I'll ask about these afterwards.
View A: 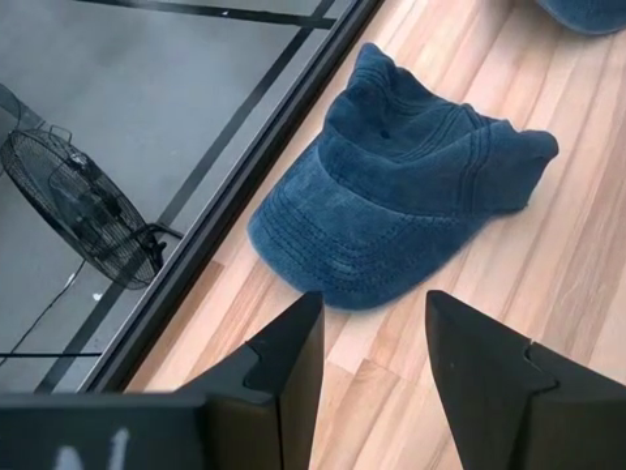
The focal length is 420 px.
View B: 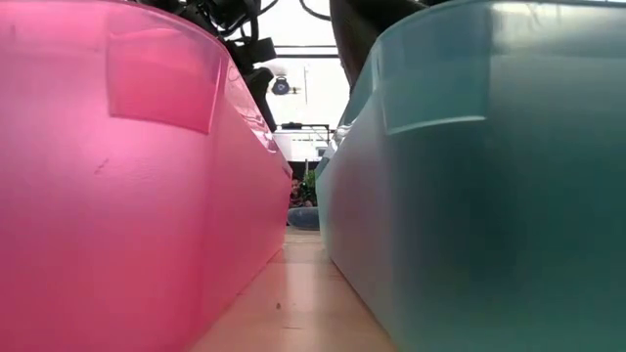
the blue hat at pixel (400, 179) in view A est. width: 13.2 cm
